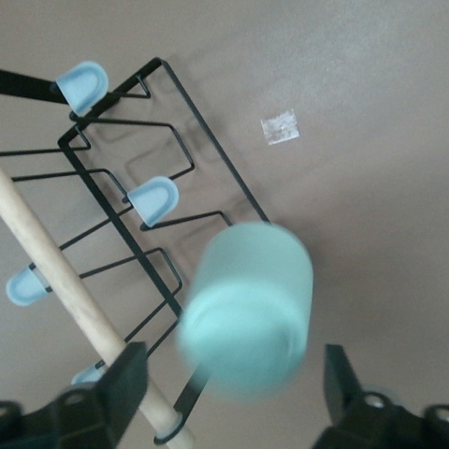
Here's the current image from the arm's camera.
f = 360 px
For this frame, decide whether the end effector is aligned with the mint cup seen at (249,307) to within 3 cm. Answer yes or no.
yes
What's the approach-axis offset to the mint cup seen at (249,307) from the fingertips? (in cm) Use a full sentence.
The gripper's remaining advance to be level with the mint cup seen at (249,307) is 3 cm.
